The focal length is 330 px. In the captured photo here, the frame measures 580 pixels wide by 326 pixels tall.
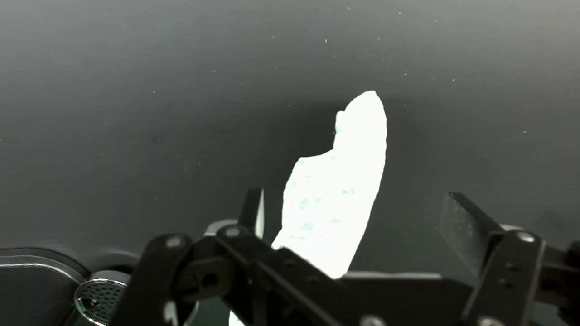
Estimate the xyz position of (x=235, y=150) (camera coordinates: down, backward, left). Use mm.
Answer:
(-16, -366, 62)

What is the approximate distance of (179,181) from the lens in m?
0.38

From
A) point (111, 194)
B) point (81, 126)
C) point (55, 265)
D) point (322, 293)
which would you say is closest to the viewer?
point (322, 293)

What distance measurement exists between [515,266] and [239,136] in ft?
0.98

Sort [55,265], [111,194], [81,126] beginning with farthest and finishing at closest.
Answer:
[55,265]
[111,194]
[81,126]

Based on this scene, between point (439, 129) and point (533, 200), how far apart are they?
159 millimetres

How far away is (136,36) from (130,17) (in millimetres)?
16

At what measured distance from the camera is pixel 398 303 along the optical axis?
86 millimetres

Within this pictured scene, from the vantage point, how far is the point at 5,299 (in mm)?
442

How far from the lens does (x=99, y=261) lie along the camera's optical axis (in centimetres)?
43.7

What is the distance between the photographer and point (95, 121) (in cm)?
34.9

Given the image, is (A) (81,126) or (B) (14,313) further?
(B) (14,313)

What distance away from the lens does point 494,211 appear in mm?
404

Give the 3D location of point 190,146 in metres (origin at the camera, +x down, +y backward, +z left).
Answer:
(-0.020, -0.364, 0.111)

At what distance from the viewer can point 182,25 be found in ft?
1.01

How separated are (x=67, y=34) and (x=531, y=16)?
1.414 feet

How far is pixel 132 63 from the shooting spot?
1.059 feet

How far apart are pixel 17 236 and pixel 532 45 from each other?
0.62 m

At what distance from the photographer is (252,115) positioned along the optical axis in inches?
13.73

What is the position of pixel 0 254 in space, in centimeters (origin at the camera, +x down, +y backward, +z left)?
(11.5, -42.5, 37.1)

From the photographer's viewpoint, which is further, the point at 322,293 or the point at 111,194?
the point at 111,194

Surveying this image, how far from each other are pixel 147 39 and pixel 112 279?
11.71 inches
